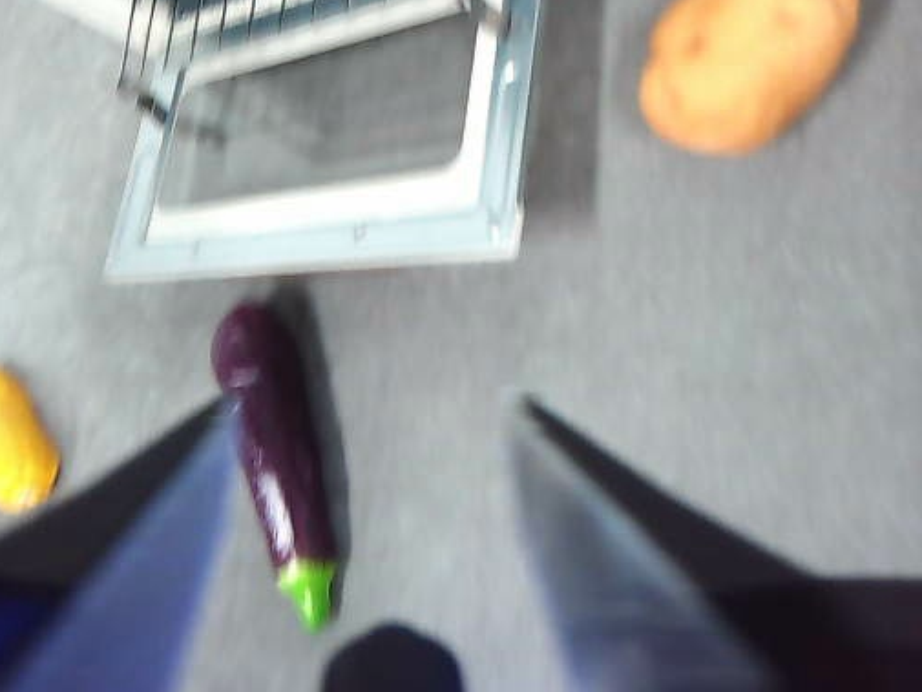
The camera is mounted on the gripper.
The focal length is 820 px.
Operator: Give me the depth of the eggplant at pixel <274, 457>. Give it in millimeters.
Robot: Looks like 421 millimetres.
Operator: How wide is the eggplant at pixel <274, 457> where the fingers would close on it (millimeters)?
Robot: Looks like 40 millimetres.
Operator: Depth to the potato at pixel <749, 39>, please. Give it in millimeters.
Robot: Around 305 millimetres.
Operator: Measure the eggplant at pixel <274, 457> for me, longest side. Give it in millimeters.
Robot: Maybe 170 millimetres.
